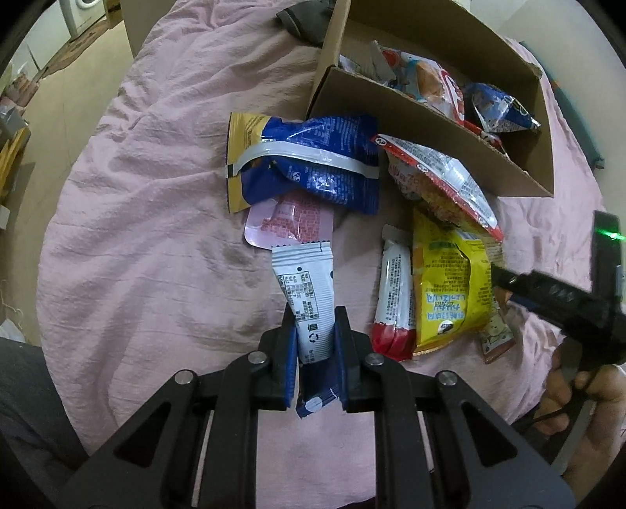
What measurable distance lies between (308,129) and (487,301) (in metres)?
0.18

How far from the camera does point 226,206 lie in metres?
0.16

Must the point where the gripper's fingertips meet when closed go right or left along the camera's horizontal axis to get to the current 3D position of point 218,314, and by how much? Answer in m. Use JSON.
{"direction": "left", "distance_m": 0.059}

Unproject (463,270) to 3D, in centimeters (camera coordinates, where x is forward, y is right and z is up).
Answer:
(15.1, 10.9, -1.4)

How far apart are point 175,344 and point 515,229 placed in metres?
0.39

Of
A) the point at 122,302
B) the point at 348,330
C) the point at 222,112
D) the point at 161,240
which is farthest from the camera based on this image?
the point at 222,112

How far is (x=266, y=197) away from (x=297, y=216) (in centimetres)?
2.7

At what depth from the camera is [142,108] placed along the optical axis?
15.8 centimetres

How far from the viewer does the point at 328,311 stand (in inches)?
3.88

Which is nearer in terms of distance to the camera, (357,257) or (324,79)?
(324,79)

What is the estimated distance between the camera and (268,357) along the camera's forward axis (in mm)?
76

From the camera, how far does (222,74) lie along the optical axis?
6.84 inches

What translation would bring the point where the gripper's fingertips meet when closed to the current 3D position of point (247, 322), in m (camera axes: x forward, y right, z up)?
(0.009, -0.041, -0.009)

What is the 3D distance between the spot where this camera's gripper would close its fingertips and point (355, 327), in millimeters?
42

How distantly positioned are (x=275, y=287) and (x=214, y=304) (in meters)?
0.04

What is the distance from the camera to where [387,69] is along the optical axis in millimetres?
179

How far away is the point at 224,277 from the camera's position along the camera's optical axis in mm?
146

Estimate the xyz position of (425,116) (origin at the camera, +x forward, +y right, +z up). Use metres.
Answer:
(0.132, 0.075, 0.091)

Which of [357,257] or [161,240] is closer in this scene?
[161,240]

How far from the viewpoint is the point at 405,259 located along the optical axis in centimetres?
17.3

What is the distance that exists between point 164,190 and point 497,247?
12.38 inches

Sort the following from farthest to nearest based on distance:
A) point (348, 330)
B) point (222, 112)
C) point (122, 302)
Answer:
point (222, 112) > point (122, 302) > point (348, 330)

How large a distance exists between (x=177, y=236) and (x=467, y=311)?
21.3 cm

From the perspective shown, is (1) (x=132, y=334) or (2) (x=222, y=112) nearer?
(1) (x=132, y=334)

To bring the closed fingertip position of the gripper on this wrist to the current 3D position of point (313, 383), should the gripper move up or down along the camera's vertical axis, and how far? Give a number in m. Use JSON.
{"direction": "down", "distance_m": 0.025}

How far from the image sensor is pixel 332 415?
0.423 feet

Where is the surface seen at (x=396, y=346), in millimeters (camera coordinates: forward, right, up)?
(149, 56, -65)
